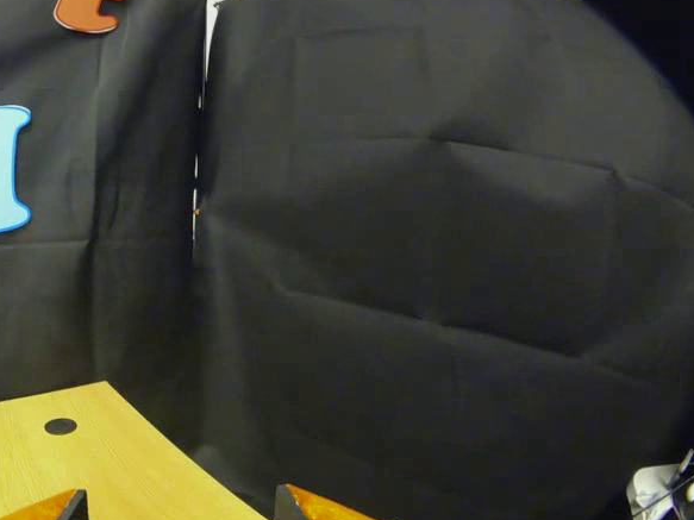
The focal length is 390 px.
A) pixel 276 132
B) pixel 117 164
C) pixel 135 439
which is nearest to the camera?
pixel 135 439

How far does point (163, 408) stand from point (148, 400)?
0.066 m

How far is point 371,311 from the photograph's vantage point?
0.729 meters

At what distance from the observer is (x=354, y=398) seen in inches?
28.46

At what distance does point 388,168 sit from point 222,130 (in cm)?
45.7

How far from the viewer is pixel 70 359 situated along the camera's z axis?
57.6 centimetres

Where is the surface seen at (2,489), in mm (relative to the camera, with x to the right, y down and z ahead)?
(-340, 267, 221)

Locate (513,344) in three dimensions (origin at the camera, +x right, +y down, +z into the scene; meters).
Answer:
(0.291, 0.129, 0.609)

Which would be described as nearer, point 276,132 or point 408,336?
point 408,336

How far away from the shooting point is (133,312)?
2.367ft

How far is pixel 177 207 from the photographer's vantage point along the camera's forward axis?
0.851 m

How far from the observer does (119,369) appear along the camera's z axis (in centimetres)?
68.4

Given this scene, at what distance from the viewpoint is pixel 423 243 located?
2.283 feet

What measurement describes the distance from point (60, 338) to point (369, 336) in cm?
58.1

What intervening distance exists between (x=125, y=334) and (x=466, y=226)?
703 millimetres

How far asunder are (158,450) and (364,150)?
0.682 metres

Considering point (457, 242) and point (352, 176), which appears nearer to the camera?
point (457, 242)

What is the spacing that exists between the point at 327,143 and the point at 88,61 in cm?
55.5

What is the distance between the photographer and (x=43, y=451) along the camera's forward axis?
0.323 m

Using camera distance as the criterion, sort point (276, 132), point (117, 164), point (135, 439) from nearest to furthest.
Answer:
point (135, 439), point (117, 164), point (276, 132)

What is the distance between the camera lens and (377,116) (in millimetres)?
745

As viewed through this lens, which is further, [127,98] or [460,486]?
[127,98]

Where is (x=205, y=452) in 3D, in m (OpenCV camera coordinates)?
(-0.351, 0.583, 0.887)
